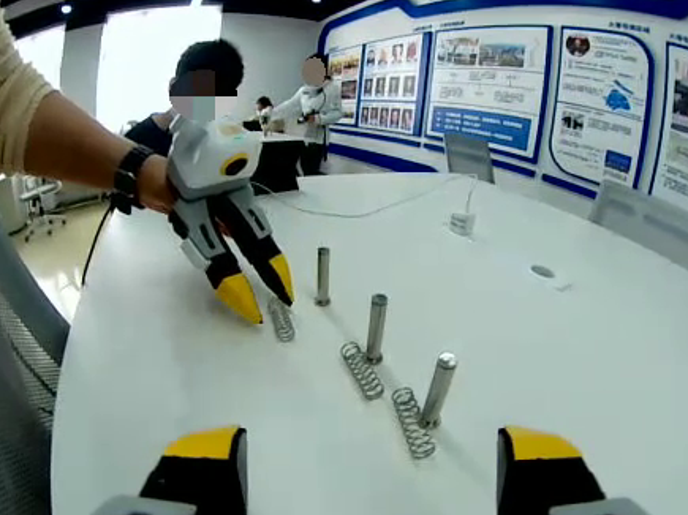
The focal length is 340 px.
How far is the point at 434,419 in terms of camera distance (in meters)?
0.192

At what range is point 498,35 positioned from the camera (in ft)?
6.238

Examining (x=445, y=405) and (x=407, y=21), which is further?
(x=407, y=21)

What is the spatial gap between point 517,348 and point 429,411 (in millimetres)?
136

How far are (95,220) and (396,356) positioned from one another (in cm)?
387.5

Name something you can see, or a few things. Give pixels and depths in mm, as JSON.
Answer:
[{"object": "pins", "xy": [440, 387], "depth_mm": 180}]

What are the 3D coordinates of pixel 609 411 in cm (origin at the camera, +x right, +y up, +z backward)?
(21.6, -12.5, -18.7)

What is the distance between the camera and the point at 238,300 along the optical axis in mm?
274

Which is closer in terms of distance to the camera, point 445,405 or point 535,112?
point 445,405

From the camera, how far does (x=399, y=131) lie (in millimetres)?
3139

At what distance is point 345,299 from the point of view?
34.2 cm

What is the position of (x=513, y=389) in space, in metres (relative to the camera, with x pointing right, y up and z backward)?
(0.132, -0.104, -0.223)

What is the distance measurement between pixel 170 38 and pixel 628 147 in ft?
15.761

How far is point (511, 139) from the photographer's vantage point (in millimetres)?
2092

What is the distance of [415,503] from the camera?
0.468ft

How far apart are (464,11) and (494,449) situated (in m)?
3.042

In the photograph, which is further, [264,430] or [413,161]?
[413,161]

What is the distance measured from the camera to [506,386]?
227 mm
